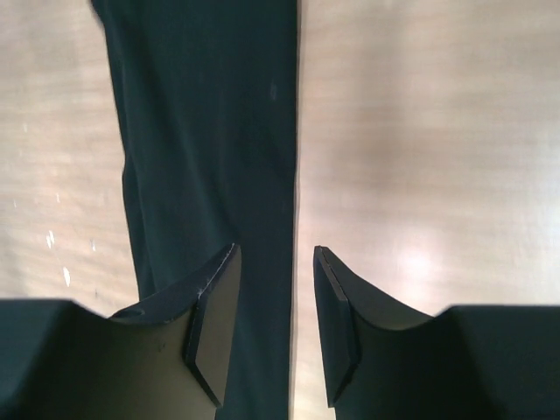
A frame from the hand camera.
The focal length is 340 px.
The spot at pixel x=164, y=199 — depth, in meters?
0.254m
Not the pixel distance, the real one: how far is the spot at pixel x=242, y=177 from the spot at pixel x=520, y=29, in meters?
0.157m
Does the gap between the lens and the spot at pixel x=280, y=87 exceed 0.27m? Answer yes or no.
No
